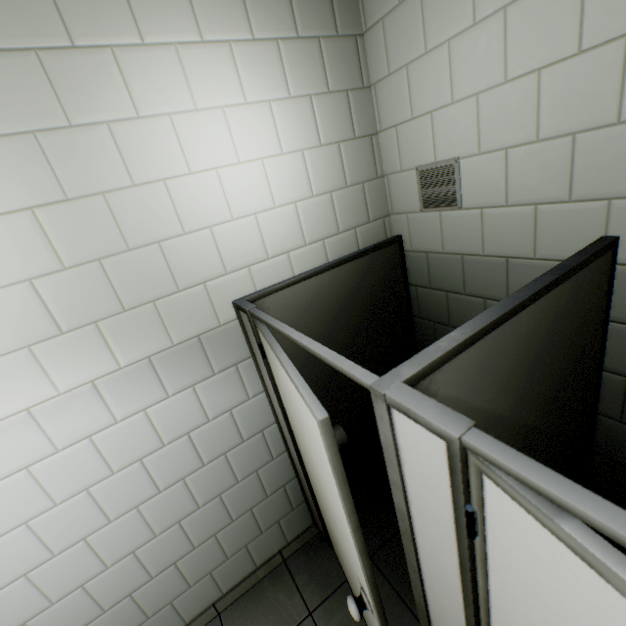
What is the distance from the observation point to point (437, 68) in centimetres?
149

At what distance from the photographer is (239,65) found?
1473 millimetres

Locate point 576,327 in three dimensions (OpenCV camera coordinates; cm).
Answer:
(98, 5, 117)

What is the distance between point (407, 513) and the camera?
33.1 inches

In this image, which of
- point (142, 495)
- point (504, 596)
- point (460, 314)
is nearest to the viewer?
point (504, 596)

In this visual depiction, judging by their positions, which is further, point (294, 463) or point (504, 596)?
point (294, 463)

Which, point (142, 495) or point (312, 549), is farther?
point (312, 549)

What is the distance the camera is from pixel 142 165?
1365 mm

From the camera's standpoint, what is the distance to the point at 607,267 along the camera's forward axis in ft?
3.92

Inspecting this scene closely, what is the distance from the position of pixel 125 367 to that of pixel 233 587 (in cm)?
175

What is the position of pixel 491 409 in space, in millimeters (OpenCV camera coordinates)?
(551, 298, 967)

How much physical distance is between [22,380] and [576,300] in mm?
2190

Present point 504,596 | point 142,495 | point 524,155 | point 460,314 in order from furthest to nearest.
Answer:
1. point 460,314
2. point 142,495
3. point 524,155
4. point 504,596

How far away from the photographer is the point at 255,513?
2.09 m

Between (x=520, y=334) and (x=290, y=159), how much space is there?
1384 mm

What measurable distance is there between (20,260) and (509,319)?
1758 mm

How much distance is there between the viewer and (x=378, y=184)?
202 cm

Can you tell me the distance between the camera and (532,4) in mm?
1133

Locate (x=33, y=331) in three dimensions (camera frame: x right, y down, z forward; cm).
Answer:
(-116, 7, 130)

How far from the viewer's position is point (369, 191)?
200cm

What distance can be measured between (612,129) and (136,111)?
71.3 inches

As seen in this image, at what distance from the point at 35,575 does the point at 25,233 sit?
5.26 ft

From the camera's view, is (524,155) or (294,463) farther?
(294,463)
